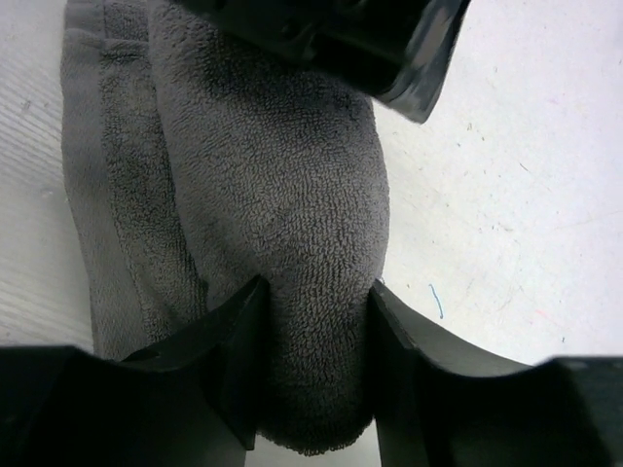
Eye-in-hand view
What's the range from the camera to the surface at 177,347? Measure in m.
Close to 0.079 meters.
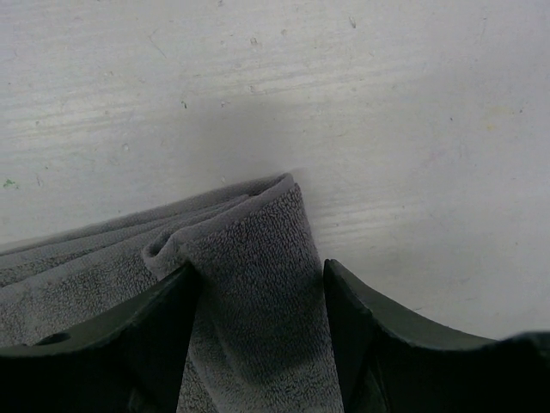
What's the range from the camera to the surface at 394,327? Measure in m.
Close to 0.076 meters.
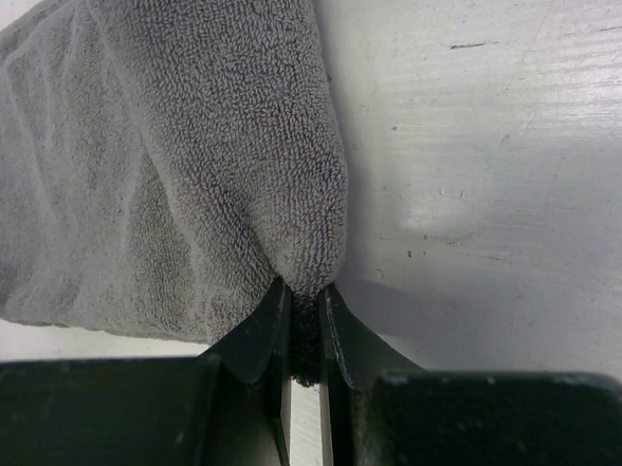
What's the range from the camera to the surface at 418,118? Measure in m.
Close to 0.135 meters.
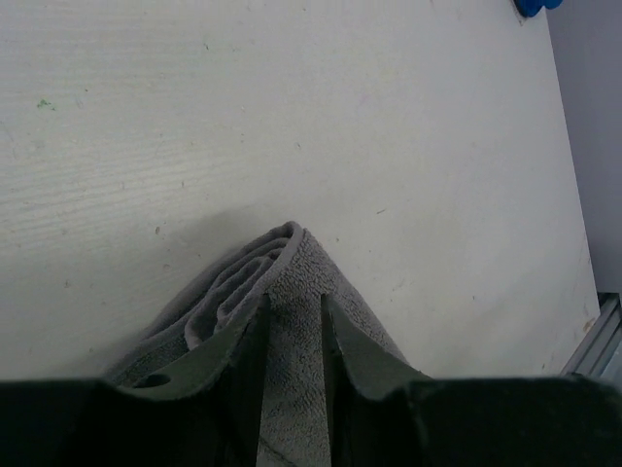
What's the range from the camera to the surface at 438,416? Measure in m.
Close to 0.032 meters.
